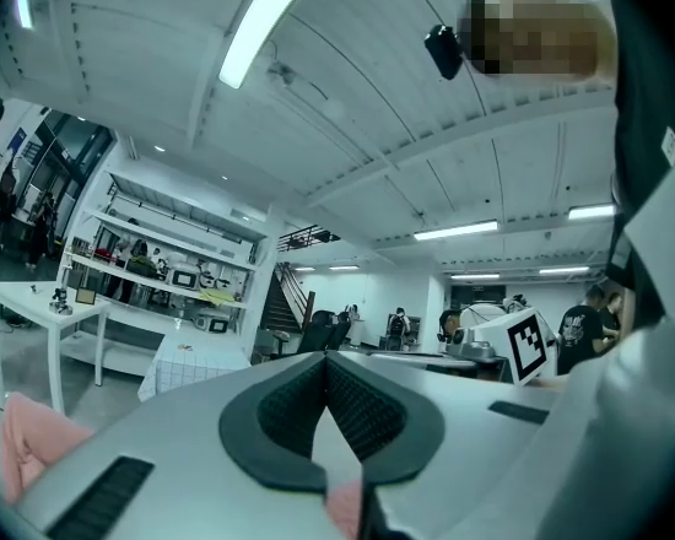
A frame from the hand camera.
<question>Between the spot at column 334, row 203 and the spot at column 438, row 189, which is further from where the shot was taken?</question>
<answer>spot at column 334, row 203</answer>
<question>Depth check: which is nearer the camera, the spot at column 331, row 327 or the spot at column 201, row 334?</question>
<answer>spot at column 201, row 334</answer>
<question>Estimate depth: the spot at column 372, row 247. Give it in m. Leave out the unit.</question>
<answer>4.19</answer>
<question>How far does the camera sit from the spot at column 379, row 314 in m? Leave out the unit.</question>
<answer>4.89</answer>
